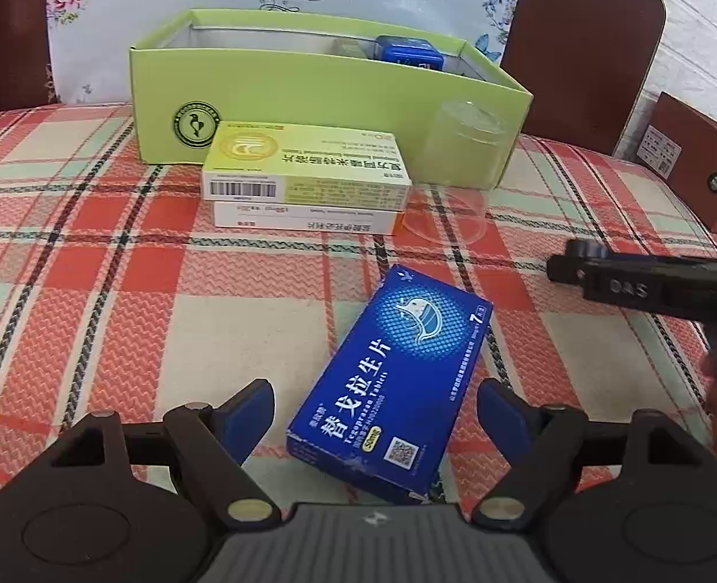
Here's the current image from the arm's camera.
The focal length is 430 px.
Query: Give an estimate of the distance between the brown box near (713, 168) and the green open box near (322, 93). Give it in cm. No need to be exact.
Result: 46
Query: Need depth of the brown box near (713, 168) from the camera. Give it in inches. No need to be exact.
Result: 14
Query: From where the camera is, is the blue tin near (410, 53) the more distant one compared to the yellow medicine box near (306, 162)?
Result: yes
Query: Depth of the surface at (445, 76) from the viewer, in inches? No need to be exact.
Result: 10
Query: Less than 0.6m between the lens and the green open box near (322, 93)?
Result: yes
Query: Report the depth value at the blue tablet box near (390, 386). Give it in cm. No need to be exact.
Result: 17
